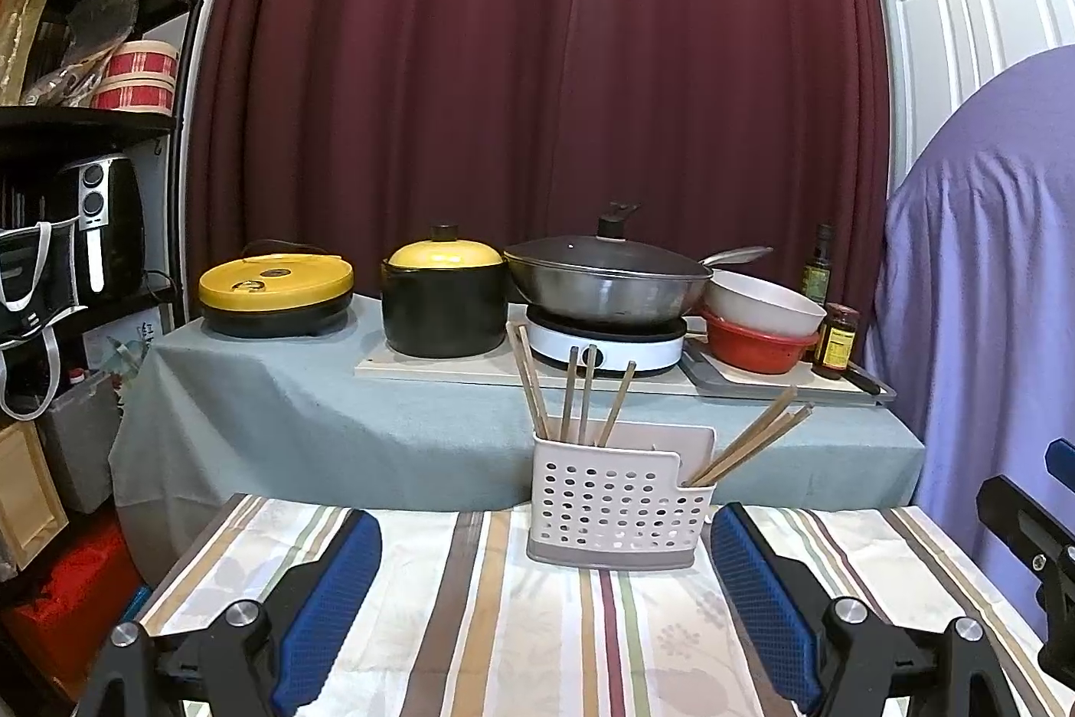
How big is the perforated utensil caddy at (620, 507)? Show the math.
Real size ≈ 15.6 cm
Edges: (617, 569), (626, 423)
Apparent size = √((626 − 617)² + (569 − 423)²) = 146 px
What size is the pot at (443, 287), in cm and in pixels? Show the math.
Real size ≈ 19.7 cm
Edges: (381, 291), (505, 291)
Apparent size = 505 − 381 = 124 px
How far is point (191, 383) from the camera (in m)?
0.60
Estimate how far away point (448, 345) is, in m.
0.71
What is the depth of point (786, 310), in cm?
64.1
